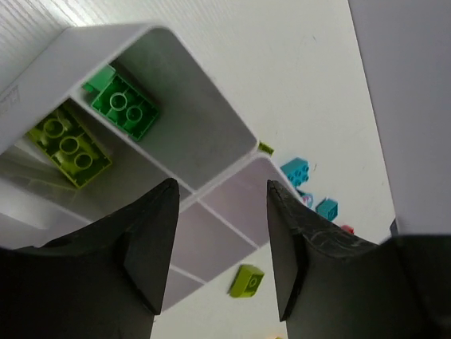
Q: Putting the small dark green lego at (249, 277) and the green-and-lime lego at (59, 134) in a lunchbox without changing their sideways order in the image, on which side does the green-and-lime lego at (59, 134) end up: right or left?
A: Left
Q: Is it true or false that the small dark green lego at (249, 277) lies on the side of the green-and-lime lego at (59, 134) opposite the right?
A: False
